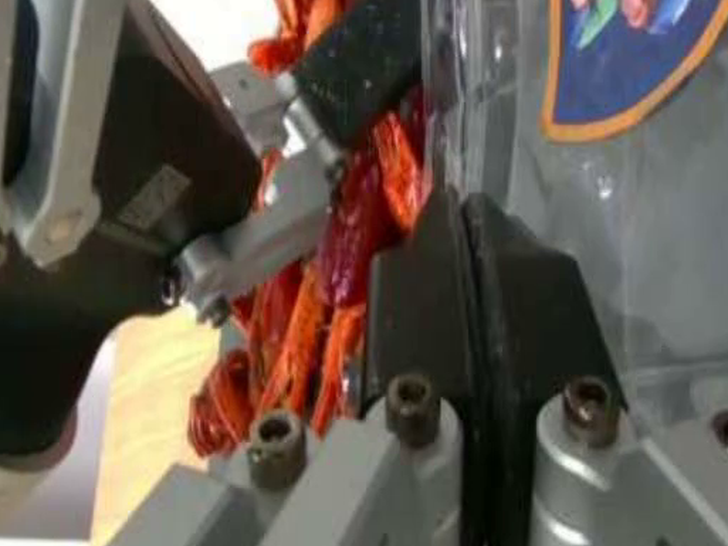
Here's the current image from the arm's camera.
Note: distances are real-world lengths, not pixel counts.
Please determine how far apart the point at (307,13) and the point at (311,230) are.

They're about 12.6 centimetres apart.

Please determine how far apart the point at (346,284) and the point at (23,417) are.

They're about 10.3 centimetres apart.

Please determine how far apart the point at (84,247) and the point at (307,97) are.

They're about 6.5 centimetres apart.

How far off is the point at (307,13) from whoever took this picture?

Roughly 26.7 centimetres.

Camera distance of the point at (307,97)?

16.1 centimetres, roughly.

